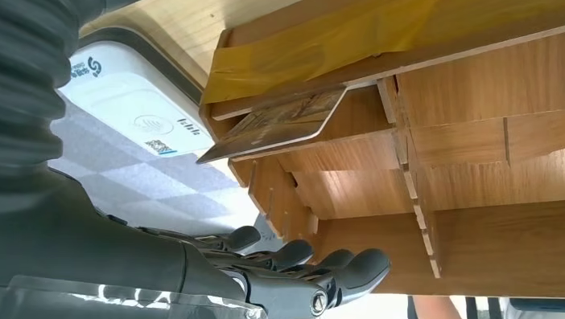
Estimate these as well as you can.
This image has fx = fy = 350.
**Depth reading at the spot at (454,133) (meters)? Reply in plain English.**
The camera's distance to the spot at (454,133) comes out to 0.201m.

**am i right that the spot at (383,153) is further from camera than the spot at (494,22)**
Yes.

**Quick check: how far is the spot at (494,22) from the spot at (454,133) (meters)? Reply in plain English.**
The spot at (454,133) lies at a distance from the spot at (494,22) of about 0.078m.

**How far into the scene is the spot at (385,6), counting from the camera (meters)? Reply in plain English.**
The camera sees the spot at (385,6) at a depth of 0.167m.

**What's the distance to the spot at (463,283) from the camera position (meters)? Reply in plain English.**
From the look of it, the spot at (463,283) is 0.228m from the camera.

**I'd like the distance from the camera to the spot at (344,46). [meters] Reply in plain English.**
Measured from the camera, the spot at (344,46) is 0.171m away.

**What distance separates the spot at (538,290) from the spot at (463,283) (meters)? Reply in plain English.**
Going straight from the spot at (538,290) to the spot at (463,283) covers 0.042m.

